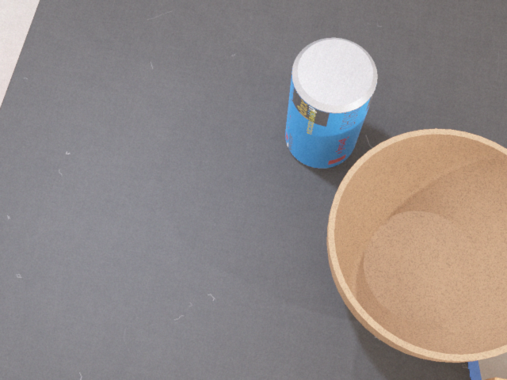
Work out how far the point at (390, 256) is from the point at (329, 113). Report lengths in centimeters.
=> 15 cm
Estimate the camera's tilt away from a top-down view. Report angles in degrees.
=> 20 deg
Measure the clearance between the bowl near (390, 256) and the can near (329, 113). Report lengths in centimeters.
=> 3 cm
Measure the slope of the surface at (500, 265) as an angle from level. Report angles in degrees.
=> 55 deg
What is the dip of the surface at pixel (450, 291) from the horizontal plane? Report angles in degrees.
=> 0 deg
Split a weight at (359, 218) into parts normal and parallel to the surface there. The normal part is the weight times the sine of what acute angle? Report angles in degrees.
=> 35 deg
